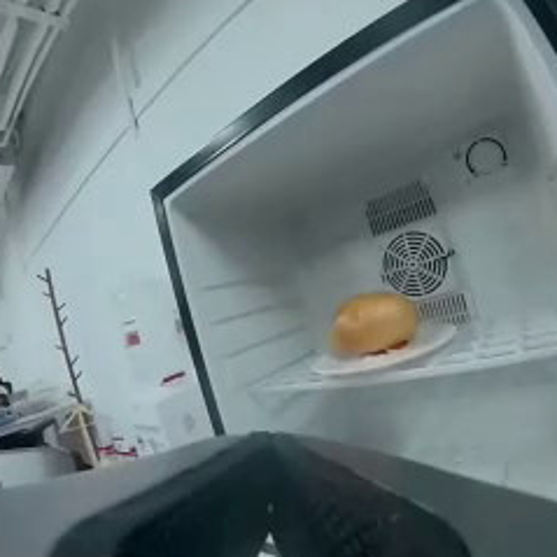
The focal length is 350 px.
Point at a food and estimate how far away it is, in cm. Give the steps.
Position in the image: (374, 325)
Edge pixels: (335, 329), (415, 317)
Size in the image = √((415 − 335)² + (329 − 317)²) = 81 px
True size ≈ 8.1 cm
Distance from the camera = focal length × true size ÷ size in the image = 350 × 8.1 ÷ 81 = 35.0 cm
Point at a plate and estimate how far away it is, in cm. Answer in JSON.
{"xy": [343, 367], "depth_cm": 32.7}
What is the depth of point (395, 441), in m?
0.46
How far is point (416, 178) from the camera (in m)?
0.41
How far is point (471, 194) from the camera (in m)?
0.37
